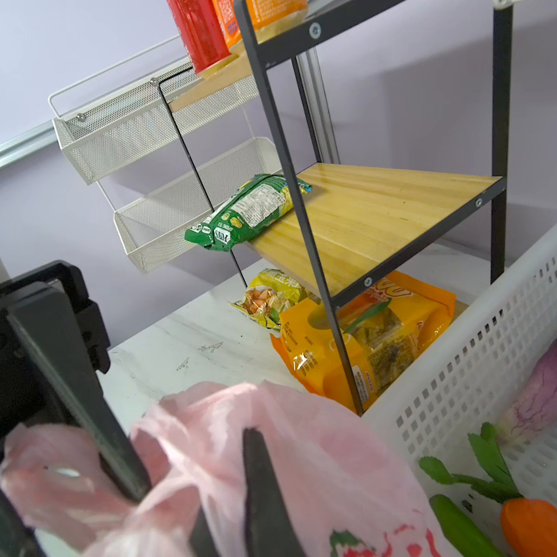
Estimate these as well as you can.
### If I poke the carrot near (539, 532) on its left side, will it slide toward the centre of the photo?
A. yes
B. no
B.

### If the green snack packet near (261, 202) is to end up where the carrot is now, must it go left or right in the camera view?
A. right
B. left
A.

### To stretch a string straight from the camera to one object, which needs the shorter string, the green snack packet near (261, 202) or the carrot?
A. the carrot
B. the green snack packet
A.

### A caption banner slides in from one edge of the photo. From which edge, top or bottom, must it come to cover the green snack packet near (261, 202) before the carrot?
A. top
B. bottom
A.

